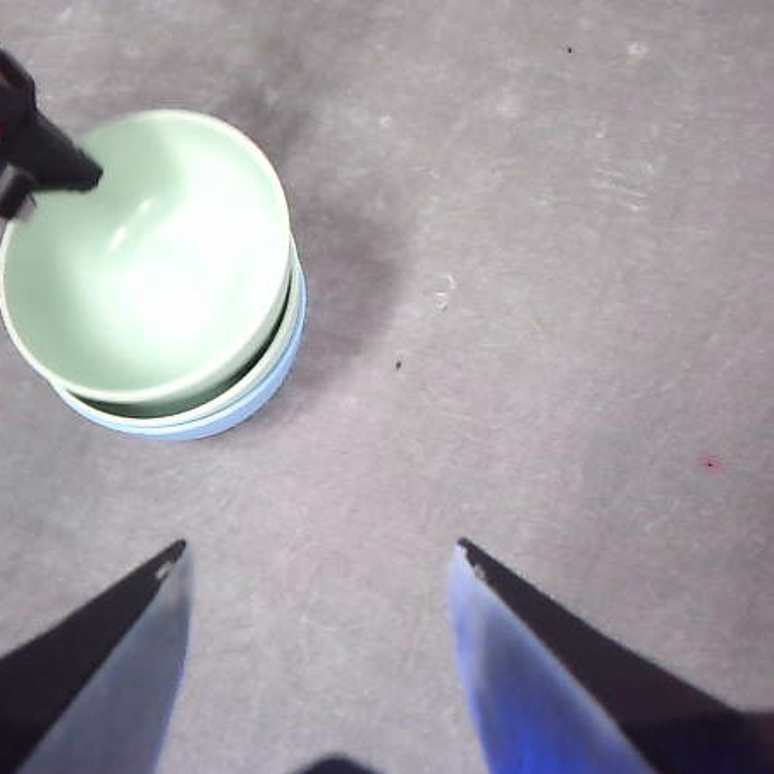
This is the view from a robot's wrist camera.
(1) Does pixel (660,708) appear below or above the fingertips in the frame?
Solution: Below
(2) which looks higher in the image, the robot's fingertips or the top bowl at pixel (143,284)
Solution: The top bowl at pixel (143,284)
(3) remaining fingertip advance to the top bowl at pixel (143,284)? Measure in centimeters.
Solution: 27.0cm
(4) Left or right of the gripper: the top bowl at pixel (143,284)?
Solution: Left
